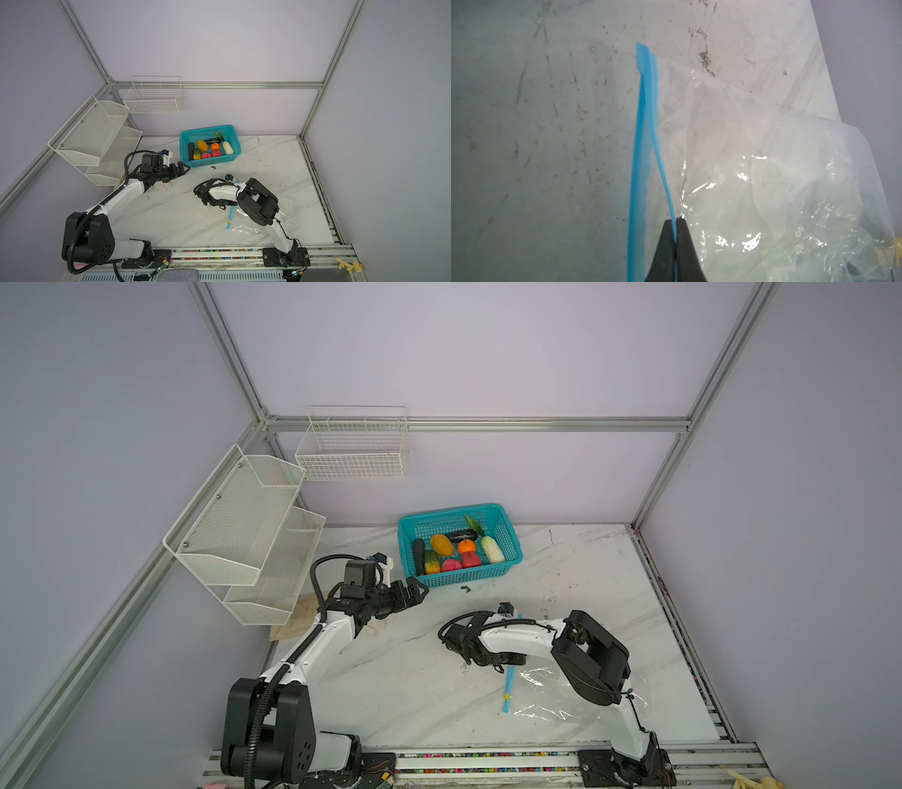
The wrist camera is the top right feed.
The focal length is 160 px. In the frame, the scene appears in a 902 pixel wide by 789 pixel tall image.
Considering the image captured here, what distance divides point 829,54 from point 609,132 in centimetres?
50.0

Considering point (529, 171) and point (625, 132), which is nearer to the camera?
point (529, 171)

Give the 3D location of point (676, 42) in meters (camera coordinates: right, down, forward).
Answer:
(0.003, -0.077, 0.141)

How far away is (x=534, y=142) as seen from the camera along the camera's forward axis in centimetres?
8.5

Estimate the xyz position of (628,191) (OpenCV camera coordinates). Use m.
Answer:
(-0.030, 0.035, 0.107)

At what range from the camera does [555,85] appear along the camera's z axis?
0.093 m

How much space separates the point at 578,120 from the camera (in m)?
0.097

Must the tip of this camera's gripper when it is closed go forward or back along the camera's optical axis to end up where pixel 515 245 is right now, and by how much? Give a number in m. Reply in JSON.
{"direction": "back", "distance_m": 0.017}

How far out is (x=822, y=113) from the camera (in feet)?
0.962

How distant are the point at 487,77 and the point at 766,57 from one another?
0.268 metres

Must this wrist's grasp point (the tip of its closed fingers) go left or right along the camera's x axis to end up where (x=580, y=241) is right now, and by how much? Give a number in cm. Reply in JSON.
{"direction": "left", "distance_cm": 5.2}

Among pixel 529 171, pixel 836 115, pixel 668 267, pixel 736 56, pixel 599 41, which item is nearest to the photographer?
pixel 668 267

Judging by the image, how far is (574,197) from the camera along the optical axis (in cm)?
9.1

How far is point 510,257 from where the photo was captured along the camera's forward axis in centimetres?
7.6

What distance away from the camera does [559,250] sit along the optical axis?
0.281 ft

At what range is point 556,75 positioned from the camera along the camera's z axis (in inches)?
3.67

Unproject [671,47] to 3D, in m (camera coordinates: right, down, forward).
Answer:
(-0.002, -0.072, 0.137)

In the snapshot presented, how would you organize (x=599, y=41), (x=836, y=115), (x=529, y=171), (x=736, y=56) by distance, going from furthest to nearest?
(x=836, y=115)
(x=736, y=56)
(x=599, y=41)
(x=529, y=171)

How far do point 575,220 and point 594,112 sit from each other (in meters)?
0.061

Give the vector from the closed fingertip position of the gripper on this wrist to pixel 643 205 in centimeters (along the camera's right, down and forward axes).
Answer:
(-2.0, -0.5, 1.6)

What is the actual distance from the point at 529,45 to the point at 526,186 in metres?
0.072

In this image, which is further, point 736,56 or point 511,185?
point 736,56

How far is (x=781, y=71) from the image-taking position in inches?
9.11

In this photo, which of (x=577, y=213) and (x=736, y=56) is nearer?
(x=577, y=213)

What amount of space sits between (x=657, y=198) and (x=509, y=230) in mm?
79

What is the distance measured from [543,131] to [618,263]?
87 mm

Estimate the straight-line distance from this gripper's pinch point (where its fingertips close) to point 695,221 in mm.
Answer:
45
